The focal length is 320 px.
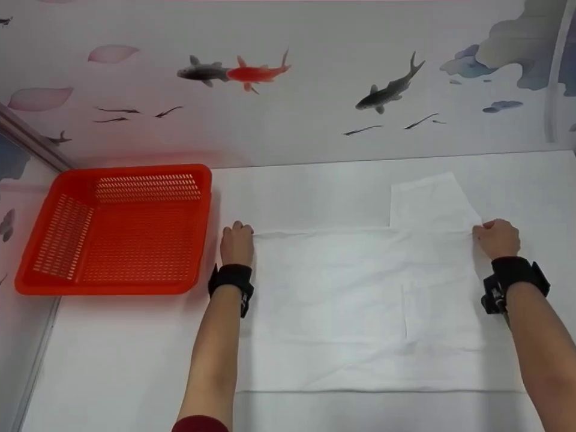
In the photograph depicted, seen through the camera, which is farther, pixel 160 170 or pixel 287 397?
pixel 160 170

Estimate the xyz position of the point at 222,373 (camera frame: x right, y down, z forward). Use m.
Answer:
(-0.075, 0.179, 0.365)

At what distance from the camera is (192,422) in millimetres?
315

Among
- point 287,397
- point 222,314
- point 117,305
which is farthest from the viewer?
point 117,305

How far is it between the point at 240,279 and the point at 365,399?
0.29 m

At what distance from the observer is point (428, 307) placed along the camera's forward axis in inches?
22.73

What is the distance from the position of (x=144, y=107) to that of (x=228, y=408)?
0.54m

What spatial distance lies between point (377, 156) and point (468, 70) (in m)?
0.22

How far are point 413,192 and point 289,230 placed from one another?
0.28 metres

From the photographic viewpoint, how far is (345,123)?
0.64m

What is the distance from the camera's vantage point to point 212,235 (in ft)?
2.28

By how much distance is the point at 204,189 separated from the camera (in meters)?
0.64

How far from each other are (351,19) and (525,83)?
0.32 metres

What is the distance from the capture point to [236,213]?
2.349 feet

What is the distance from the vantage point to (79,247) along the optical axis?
28.10 inches

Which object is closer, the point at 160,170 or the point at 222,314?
the point at 222,314

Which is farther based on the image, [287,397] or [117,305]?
[117,305]

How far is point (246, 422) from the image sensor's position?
21.75 inches

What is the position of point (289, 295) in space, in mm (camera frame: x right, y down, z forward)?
(2, 156, 625)

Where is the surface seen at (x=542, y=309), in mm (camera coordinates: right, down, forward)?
(317, 116, 392)

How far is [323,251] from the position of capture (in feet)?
2.14

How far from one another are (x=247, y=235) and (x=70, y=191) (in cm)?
41.4

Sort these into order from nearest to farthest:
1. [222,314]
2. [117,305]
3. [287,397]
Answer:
1. [222,314]
2. [287,397]
3. [117,305]
